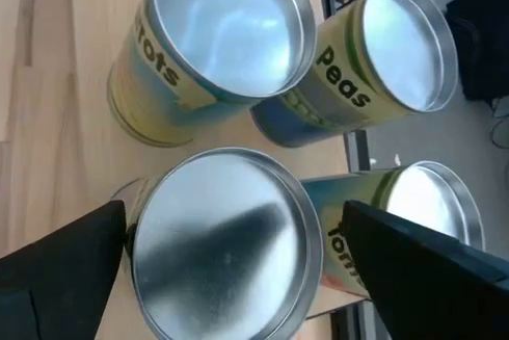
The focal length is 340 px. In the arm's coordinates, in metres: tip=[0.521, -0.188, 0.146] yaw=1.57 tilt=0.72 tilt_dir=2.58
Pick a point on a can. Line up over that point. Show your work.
Can: pixel (220, 241)
Going straight down, the gripper lands at: (234, 212)
Error right in the image ~ -0.004 m
Error up in the image ~ -0.010 m
Image right, in the arm's axes = (cos(yaw), sin(yaw)) = (cos(1.57), sin(1.57)) = (0.001, 1.000)
Image up, in the arm's axes = (-sin(yaw), cos(yaw)) = (-1.000, 0.001)
Move = error right * image right + error up * image up = -0.004 * (0.001, 1.000) + (-0.010) * (-1.000, 0.001) = (0.010, -0.004) m
Goal = tip + move = (0.521, -0.188) + (0.010, -0.004) = (0.531, -0.192) m
Length of the move = sqrt(0.010**2 + (-0.004)**2) = 0.011 m
Lined up to begin with (within 0.02 m)? 0.011 < 0.02, so yes
